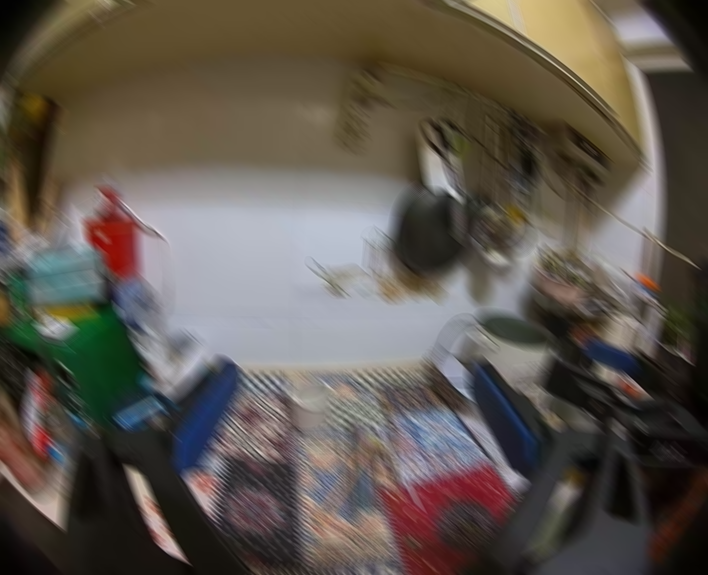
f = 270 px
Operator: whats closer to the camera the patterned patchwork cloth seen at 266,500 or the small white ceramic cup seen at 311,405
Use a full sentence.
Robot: Looking at the patterned patchwork cloth seen at 266,500 and the small white ceramic cup seen at 311,405, the camera sits closer to the patterned patchwork cloth.
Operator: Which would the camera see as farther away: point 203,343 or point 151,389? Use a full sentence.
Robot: Of point 203,343 and point 151,389, the one farther from the camera is point 203,343.
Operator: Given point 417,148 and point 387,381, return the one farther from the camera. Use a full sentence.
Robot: Checking point 417,148 against point 387,381, the farther from the camera turns out to be point 387,381.
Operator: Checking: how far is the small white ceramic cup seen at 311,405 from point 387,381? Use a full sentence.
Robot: In the real scene, the small white ceramic cup seen at 311,405 and point 387,381 are separated by 0.303m, point to point.
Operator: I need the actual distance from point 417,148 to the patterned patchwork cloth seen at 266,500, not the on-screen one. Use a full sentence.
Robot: Between point 417,148 and the patterned patchwork cloth seen at 266,500, the distance is 0.821m.
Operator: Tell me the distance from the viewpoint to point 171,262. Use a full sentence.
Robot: From where the picture was taken, point 171,262 is about 0.554m away.
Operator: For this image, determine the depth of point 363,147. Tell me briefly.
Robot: The distance from the camera to point 363,147 is 0.586m.
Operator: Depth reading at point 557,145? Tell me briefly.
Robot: Along the camera's viewing axis, point 557,145 is 0.605m out.
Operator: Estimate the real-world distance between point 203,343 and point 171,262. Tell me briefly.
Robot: Going straight from point 203,343 to point 171,262 covers 0.217m.
